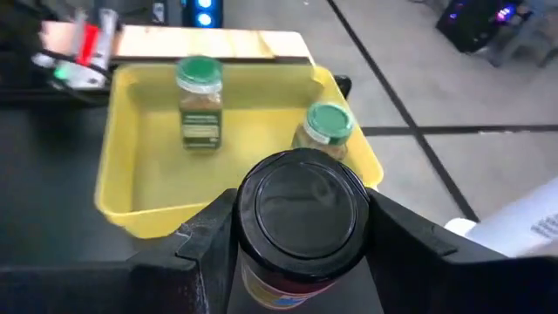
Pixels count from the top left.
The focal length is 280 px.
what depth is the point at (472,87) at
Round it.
The point at (472,87) sits about 212 cm away.
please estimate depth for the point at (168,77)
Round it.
32 cm or so.
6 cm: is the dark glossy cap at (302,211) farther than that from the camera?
yes
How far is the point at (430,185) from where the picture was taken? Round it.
It's roughly 144 cm from the lens.
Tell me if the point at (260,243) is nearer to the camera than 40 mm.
no
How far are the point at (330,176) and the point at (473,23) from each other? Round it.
Just about 297 cm.
